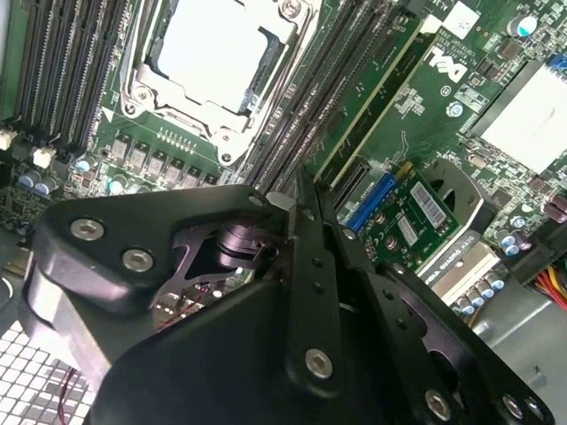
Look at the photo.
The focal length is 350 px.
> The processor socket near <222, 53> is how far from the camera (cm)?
The depth is 16.4 centimetres.
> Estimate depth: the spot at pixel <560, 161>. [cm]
19.7 centimetres from the camera.
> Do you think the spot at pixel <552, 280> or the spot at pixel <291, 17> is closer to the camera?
Going with the spot at pixel <291, 17>.
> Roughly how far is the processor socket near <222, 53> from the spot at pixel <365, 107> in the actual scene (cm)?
Close to 7.1 centimetres.
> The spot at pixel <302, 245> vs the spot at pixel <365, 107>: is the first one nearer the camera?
yes
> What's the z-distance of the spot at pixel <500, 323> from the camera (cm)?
The depth is 23.5 centimetres.
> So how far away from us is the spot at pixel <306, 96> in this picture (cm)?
Estimated at 17.9 centimetres.
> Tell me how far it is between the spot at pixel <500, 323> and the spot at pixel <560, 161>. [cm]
My estimate is 11.2 centimetres.
